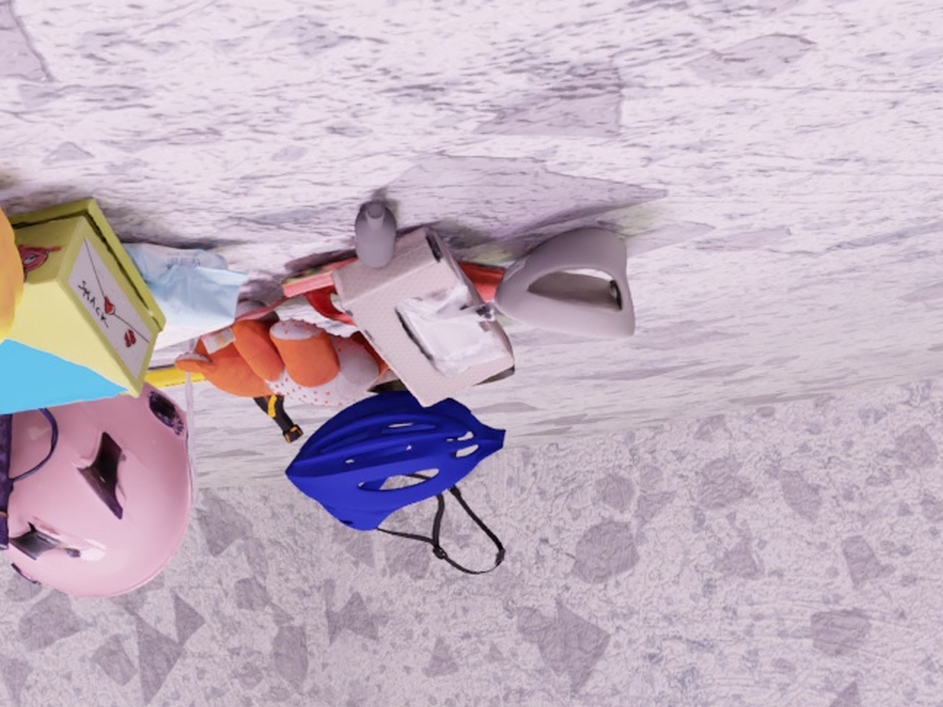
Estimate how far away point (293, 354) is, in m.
1.161
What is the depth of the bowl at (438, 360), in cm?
141.4
